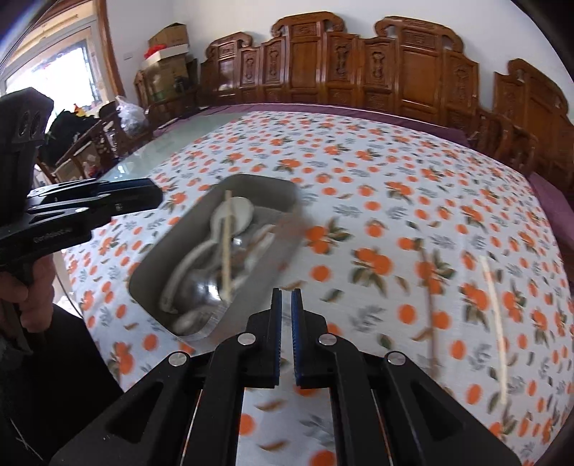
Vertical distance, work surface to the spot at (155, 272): 3 cm
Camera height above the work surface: 20 cm
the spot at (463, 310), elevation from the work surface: 0 cm
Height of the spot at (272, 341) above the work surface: 11 cm
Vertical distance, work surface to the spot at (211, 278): 2 cm
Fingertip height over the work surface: 8 cm
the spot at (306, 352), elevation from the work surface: 11 cm
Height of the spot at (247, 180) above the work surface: 5 cm
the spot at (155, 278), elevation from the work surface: 3 cm
